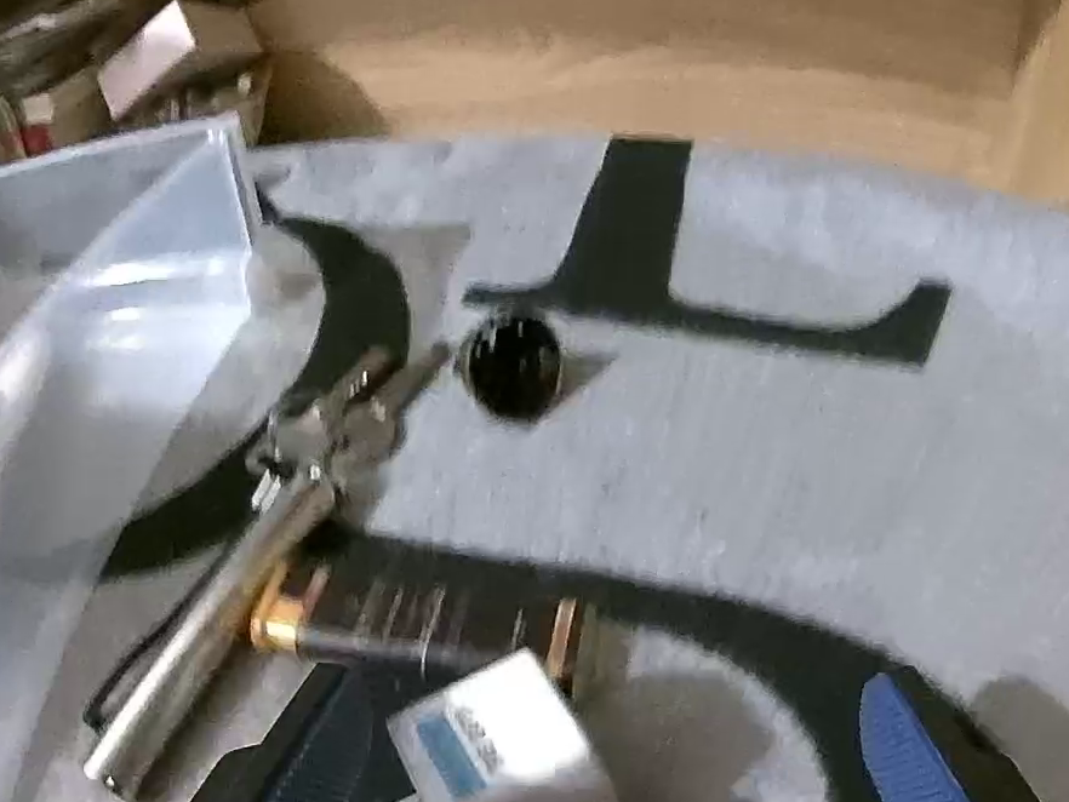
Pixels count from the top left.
Getting the metal tube to the white plug adapter means moving it which way on screen, right or left?
right
Estimate the width of the black round cap located at (515, 365): is it below 2 cm?
no
The metal tube stays where it is. Does the black round cap located at (515, 365) need to be moved left or right to reach it?
left
Okay, so there's the white plug adapter. Is the black round cap located at (515, 365) closer to the camera than that, or farther?
farther
Tell me if the white plug adapter is up or down from the black round cap located at (515, 365) in this photo.
down
